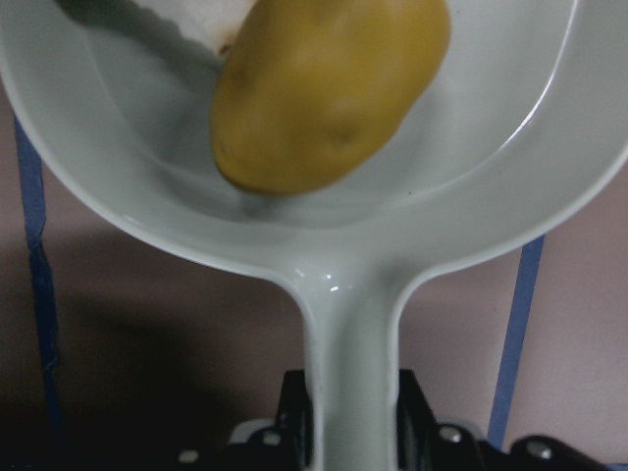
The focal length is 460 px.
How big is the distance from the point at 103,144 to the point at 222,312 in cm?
10.1

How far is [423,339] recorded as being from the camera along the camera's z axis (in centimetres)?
23.7

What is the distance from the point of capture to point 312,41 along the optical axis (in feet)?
0.406

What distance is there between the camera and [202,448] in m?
0.109

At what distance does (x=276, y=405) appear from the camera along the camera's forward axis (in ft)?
0.799

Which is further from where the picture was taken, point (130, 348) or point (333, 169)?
point (130, 348)

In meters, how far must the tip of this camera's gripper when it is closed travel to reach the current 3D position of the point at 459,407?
0.116

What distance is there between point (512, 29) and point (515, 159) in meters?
0.052

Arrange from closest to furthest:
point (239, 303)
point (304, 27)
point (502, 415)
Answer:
point (304, 27) → point (239, 303) → point (502, 415)

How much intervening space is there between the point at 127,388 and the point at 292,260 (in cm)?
14.0

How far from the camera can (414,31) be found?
0.129m

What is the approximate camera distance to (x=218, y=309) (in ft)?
0.748

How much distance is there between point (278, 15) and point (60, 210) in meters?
0.148

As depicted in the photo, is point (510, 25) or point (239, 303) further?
point (239, 303)

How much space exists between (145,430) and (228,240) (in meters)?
0.146

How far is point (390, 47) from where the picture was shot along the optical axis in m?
0.128

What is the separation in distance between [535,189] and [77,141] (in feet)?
0.517

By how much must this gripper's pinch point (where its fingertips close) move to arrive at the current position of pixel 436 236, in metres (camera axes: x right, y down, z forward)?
(0.032, -0.057, 0.007)

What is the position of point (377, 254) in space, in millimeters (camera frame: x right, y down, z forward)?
(22, 7, 163)

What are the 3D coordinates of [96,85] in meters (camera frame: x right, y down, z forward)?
(-0.083, -0.057, 0.173)

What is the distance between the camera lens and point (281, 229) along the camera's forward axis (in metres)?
0.178

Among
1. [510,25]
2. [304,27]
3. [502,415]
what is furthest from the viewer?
[502,415]

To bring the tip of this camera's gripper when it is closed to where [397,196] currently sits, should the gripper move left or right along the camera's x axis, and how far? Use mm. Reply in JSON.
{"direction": "right", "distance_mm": 23}

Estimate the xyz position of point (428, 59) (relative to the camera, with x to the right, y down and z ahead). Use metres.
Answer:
(0.034, -0.053, 0.138)

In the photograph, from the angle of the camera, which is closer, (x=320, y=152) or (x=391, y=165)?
(x=320, y=152)

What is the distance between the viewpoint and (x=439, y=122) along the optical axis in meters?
0.191

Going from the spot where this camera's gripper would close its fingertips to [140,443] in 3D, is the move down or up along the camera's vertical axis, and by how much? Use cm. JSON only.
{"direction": "down", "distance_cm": 5.5}
